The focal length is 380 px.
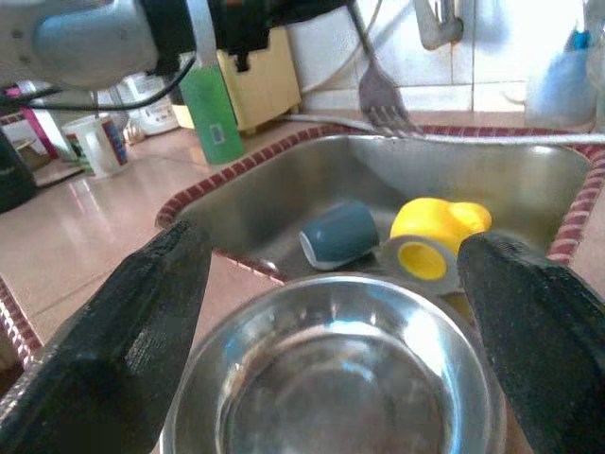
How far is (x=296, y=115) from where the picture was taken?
674 millimetres

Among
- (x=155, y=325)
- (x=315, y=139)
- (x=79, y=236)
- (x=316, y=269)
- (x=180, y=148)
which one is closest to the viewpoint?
(x=155, y=325)

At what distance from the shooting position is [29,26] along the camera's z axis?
212 mm

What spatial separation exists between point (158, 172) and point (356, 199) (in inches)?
12.66

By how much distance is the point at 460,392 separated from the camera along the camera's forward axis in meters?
0.17

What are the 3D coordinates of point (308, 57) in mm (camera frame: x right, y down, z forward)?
(11, -299, 679)

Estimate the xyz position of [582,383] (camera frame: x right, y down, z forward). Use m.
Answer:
(0.043, 0.025, 0.058)

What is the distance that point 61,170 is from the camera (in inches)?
28.75

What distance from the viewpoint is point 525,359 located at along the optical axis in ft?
0.24

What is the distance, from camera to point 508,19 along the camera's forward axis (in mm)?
454

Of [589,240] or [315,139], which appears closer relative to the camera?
[589,240]

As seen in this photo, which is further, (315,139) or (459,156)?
(315,139)

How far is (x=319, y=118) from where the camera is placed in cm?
62.9

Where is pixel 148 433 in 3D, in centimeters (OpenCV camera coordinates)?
(-2.7, 3.8, 6.7)

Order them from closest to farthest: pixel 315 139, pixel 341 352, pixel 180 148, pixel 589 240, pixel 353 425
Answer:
pixel 353 425
pixel 341 352
pixel 589 240
pixel 315 139
pixel 180 148

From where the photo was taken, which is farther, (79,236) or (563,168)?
(79,236)

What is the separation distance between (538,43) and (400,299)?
417 mm

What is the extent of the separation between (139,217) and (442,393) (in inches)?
15.59

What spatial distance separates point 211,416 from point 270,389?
34 millimetres

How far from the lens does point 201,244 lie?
0.09m

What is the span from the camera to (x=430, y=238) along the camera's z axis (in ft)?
1.41

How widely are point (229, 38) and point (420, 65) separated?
1.273ft

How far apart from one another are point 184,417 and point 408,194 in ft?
1.51
